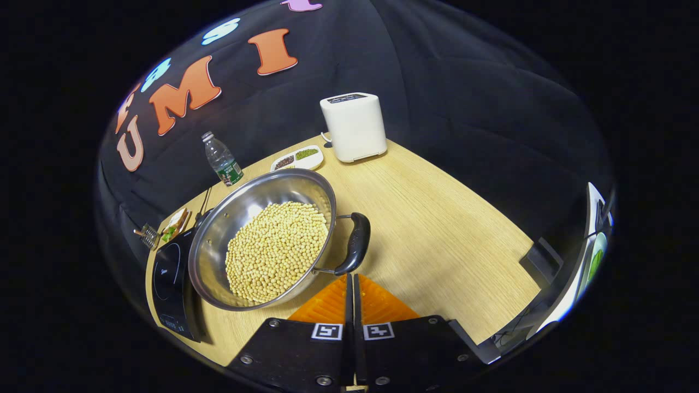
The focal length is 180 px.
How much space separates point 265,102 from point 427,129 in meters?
0.700

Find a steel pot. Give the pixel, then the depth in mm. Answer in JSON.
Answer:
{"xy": [215, 234], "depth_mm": 241}

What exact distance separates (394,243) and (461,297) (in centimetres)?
11.6

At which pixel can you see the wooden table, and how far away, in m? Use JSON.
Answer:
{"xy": [437, 228], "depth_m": 0.208}

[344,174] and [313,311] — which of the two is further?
[344,174]

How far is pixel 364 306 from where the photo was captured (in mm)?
92

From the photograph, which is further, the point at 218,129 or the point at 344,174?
the point at 218,129

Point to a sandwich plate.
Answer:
(175,224)

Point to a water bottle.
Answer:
(221, 160)

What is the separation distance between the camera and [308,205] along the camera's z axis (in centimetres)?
27.9

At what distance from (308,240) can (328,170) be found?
22.3 cm

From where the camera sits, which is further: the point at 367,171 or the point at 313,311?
the point at 367,171

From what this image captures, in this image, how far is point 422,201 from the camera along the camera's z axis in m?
0.253

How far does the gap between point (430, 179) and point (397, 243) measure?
154 millimetres

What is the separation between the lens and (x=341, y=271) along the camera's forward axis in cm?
13.6

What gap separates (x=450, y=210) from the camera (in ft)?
0.732

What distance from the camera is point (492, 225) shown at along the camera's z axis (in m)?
0.180

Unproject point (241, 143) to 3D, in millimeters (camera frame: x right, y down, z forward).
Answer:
(-448, -265, 581)

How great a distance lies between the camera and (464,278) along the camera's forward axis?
14.5cm

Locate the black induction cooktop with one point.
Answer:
(166, 281)

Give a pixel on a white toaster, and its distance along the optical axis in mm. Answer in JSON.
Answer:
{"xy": [354, 125], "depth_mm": 322}

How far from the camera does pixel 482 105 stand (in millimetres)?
387

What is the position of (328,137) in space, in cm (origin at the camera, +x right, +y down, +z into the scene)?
(-7.7, -25.1, 57.6)
